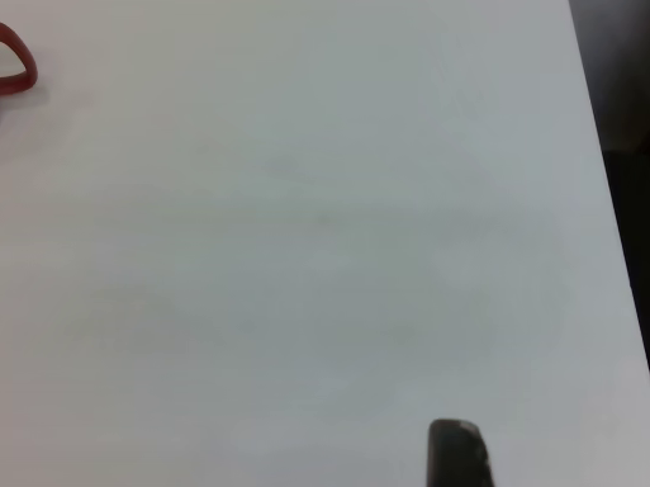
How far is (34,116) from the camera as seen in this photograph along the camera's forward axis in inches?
22.34

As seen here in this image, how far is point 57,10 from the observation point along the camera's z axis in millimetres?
618

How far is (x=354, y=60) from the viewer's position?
60.1 centimetres

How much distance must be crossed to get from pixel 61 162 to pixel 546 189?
1.122 ft

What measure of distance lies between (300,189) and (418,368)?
152 mm

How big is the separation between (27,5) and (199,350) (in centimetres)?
32.9

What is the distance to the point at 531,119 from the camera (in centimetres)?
57.6

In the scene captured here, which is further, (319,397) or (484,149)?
(484,149)

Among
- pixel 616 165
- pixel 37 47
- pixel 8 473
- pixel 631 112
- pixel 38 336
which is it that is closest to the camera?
pixel 8 473

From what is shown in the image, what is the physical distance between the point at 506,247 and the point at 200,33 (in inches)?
11.41

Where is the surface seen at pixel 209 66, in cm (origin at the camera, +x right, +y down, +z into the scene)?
(-8.8, -13.5, 59.4)

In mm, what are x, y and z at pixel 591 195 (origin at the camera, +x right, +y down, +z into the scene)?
(187, -33, 544)

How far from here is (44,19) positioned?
0.613 metres

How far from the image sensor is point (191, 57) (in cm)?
59.8

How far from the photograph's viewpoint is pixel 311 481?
443mm

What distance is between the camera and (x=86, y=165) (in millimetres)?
547

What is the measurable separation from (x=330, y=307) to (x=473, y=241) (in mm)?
110

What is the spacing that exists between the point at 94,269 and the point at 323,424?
0.597ft

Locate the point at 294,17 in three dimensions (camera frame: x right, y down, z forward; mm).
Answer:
(-24, -180, 622)

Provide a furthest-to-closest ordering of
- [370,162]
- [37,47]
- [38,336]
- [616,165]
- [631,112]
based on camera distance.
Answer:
[631,112], [616,165], [37,47], [370,162], [38,336]

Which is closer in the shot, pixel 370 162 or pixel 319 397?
pixel 319 397

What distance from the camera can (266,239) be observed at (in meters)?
0.521

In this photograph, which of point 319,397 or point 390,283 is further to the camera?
point 390,283
